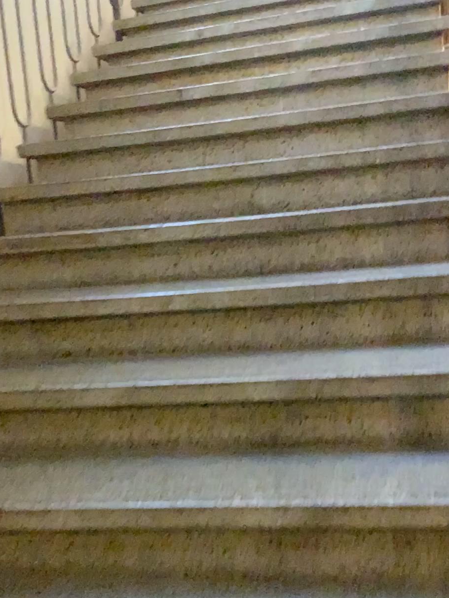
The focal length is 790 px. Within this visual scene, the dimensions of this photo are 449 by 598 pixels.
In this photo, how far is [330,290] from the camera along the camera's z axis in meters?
2.01

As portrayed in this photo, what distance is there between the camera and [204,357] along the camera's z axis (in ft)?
6.06

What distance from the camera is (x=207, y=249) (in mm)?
2306

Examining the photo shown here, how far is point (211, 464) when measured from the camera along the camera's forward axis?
5.38 ft

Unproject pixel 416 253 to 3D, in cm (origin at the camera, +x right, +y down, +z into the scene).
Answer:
(52, -12, 217)

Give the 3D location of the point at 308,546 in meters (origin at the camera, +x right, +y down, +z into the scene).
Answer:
(0.15, 0.45, 1.41)

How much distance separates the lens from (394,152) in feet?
8.21

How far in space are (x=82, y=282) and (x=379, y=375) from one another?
0.94 m

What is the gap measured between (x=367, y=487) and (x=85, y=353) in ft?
2.70

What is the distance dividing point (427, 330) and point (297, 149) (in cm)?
97

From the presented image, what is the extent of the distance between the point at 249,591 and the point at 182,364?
565 mm

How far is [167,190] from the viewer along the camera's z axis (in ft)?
8.63

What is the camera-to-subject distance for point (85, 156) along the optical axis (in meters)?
3.04

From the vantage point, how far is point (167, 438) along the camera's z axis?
1776 mm

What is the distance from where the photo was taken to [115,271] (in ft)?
7.37

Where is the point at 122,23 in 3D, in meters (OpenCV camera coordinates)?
(-0.54, -1.46, 4.28)

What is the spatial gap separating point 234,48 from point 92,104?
691mm
